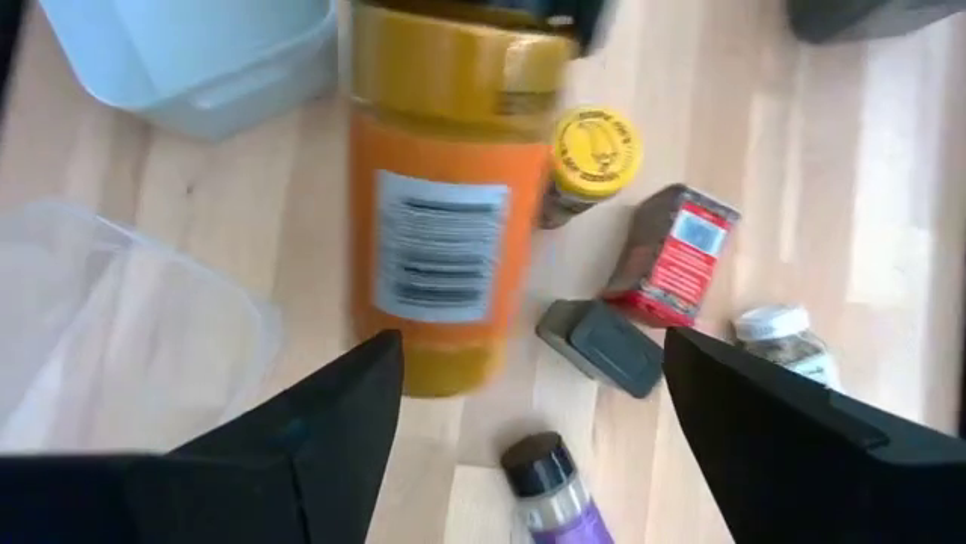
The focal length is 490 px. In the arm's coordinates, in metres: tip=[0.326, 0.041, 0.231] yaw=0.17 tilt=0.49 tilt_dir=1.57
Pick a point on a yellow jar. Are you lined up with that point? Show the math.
Yellow jar: at (598, 150)
Where the gripper would land: (465, 340)
Offset right in the picture ≈ 0.060 m
Offset up in the picture ≈ 0.096 m
Picture right, in the arm's axes = (cos(yaw), sin(yaw)) = (cos(0.17), sin(0.17)) = (0.986, 0.169)
Picture up, in the arm's axes = (-sin(yaw), cos(yaw)) = (-0.169, 0.986)
Move = offset right × picture right + offset up × picture up = 0.060 × (0.986, 0.169) + 0.096 × (-0.169, 0.986) = (0.043, 0.105) m
Goal = tip + move = (0.326, 0.041) + (0.043, 0.105) = (0.369, 0.146) m
Length of the move = √(0.043² + 0.105²) = 0.113 m
Lined up (within 0.02 m)? 0.113 ≥ 0.02, so no
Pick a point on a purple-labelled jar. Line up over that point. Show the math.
Purple-labelled jar: at (559, 508)
Where the gripper would land: (465, 340)
Offset right in the picture ≈ 0.056 m
Offset up in the picture ≈ -0.101 m
Picture right, in the arm's axes = (cos(yaw), sin(yaw)) = (cos(0.17), sin(0.17)) = (0.986, 0.169)
Picture up, in the arm's axes = (-sin(yaw), cos(yaw)) = (-0.169, 0.986)
Move = offset right × picture right + offset up × picture up = 0.056 × (0.986, 0.169) + (-0.101) × (-0.169, 0.986) = (0.072, -0.090) m
Goal = tip + move = (0.326, 0.041) + (0.072, -0.090) = (0.398, -0.049) m
Length of the move = √(0.072² + (-0.090)²) = 0.115 m
Lined up already (within 0.02 m)? 0.115 ≥ 0.02, so no
